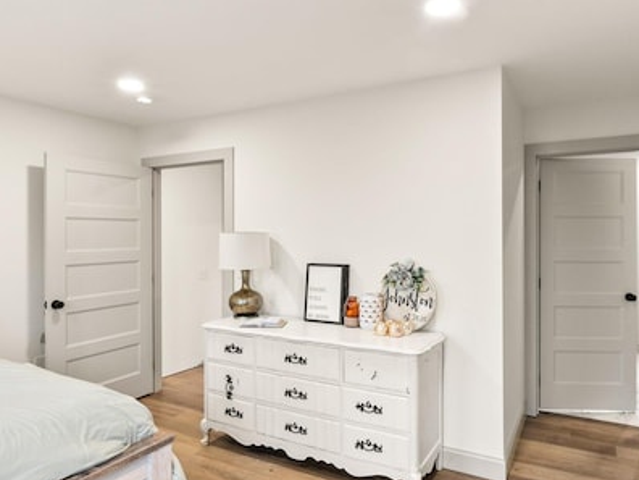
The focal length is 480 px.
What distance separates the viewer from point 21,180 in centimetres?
369

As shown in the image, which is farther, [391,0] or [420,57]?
[420,57]

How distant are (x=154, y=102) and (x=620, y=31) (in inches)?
121

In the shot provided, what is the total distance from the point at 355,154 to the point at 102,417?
2.18 m

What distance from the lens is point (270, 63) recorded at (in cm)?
279

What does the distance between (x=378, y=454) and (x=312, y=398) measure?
501 millimetres

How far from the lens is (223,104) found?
12.1ft

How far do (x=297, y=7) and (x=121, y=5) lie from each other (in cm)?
76

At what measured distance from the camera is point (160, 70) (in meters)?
2.94

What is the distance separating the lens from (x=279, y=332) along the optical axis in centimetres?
308

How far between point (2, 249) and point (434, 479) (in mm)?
3345

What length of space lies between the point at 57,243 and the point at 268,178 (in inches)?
64.4

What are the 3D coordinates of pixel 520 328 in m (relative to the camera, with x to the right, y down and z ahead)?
(1.49, 0.65, 3.44)

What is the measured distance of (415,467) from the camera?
252 centimetres

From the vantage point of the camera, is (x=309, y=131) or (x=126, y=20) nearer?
(x=126, y=20)

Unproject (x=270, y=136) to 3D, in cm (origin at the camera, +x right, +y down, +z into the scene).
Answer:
(-37, -79, 369)

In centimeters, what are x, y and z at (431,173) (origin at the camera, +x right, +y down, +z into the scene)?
(71, -42, 297)

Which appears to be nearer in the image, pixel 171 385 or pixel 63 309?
pixel 63 309

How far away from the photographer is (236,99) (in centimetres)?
354

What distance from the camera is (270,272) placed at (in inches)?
145

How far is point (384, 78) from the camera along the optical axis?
2.99m

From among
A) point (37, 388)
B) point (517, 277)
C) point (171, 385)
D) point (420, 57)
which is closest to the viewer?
point (37, 388)

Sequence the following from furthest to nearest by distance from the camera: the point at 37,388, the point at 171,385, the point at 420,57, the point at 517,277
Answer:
the point at 171,385
the point at 517,277
the point at 420,57
the point at 37,388
